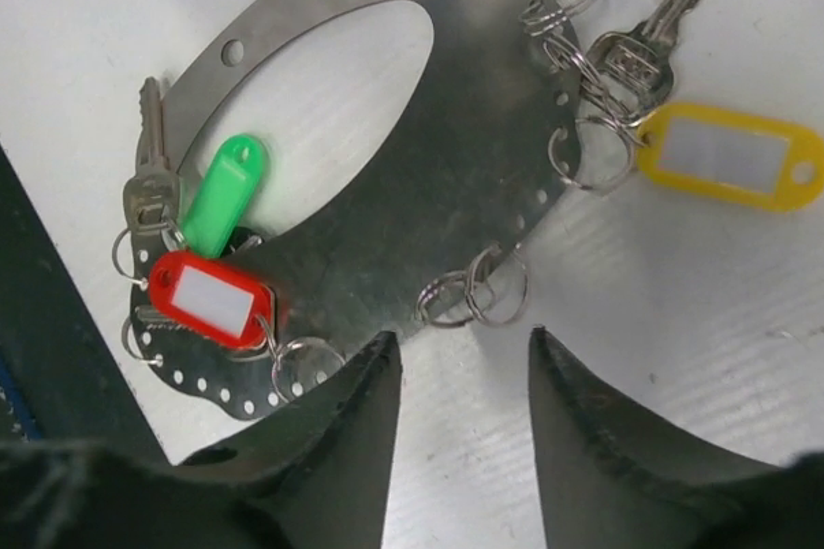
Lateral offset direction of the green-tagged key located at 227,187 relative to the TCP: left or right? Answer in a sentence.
With the gripper as reference, the green-tagged key located at 227,187 sits to the left.
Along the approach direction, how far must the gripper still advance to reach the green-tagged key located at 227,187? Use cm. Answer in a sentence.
The gripper's remaining advance to be level with the green-tagged key located at 227,187 is 6.2 centimeters.
